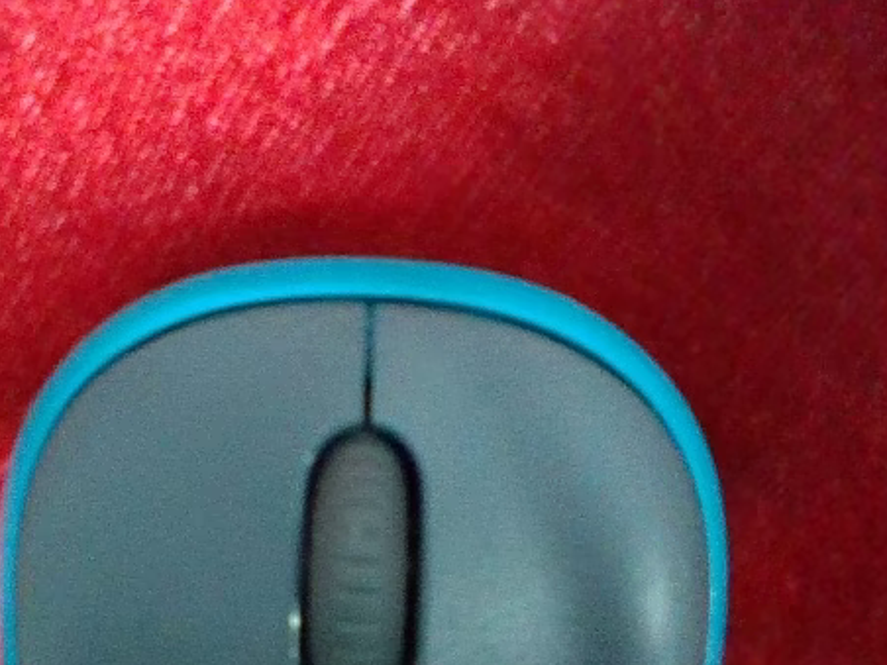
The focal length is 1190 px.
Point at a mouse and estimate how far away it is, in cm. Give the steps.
Position in the image: (362, 540)
Opposite edges: (0, 587), (725, 587)
Apparent size = 725 - 0 = 725 px
Real size ≈ 5.8 cm
Depth = focal length × real size / apparent size = 1190 × 5.8 / 725 = 9.5 cm
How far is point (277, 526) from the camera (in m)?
0.092
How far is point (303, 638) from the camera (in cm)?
9.1
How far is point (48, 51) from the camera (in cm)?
9.4
